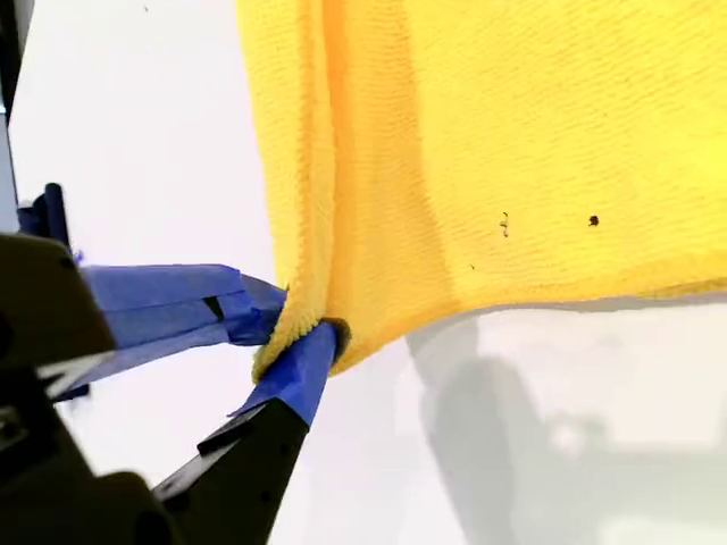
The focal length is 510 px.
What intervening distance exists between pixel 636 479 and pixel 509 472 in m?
0.031

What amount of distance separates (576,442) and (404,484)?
0.059m

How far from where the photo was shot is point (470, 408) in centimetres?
14.2

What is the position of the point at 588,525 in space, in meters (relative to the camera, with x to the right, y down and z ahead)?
(0.052, 0.060, 0.121)

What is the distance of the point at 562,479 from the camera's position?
125 millimetres

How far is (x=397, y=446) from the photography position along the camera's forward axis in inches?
6.33

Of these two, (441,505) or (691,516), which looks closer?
(691,516)

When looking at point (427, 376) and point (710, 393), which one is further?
point (427, 376)

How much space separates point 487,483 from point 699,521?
0.049 metres

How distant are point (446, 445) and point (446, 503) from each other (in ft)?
0.055

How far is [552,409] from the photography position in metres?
0.125

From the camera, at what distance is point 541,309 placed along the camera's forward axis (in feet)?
0.416

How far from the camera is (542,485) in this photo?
0.129 meters

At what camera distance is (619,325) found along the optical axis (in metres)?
0.114

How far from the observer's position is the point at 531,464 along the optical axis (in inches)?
5.12

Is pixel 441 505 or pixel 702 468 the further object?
pixel 441 505

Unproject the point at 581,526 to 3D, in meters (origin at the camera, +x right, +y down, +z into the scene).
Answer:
(0.051, 0.060, 0.122)

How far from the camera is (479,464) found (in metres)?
0.140

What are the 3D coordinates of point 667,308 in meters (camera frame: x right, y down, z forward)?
(0.062, 0.008, 0.107)

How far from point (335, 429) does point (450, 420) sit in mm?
50

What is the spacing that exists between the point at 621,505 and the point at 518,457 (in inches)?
0.99
